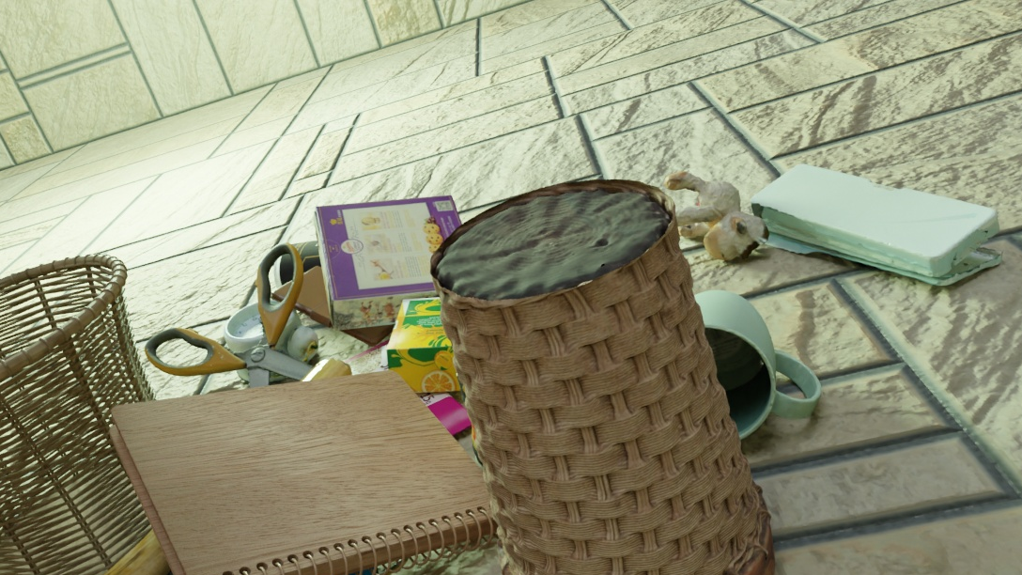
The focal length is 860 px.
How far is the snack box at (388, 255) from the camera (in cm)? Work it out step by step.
Edges: (316, 223), (461, 223)
Actual size ~ 14.3 cm
Apparent size = 461 - 316 = 145 px
Distance = focal length * actual size / apparent size = 860 * 14.3 / 145 = 84.8 cm
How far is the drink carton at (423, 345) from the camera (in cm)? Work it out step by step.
Edges: (423, 297), (423, 393)
Actual size ~ 8.2 cm
Apparent size = 393 - 297 = 96 px
Distance = focal length * actual size / apparent size = 860 * 8.2 / 96 = 73.5 cm
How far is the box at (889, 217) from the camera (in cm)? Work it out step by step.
Edges: (752, 196), (997, 254)
Actual size ~ 20.6 cm
Apparent size = sqrt((997 - 752)**2 + (254 - 196)**2) = 252 px
Distance = focal length * actual size / apparent size = 860 * 20.6 / 252 = 70.3 cm
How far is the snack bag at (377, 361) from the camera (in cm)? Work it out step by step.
Edges: (352, 355), (468, 431)
Actual size ~ 11.9 cm
Apparent size = sqrt((468 - 352)**2 + (431 - 355)**2) = 139 px
Distance = focal length * actual size / apparent size = 860 * 11.9 / 139 = 73.6 cm
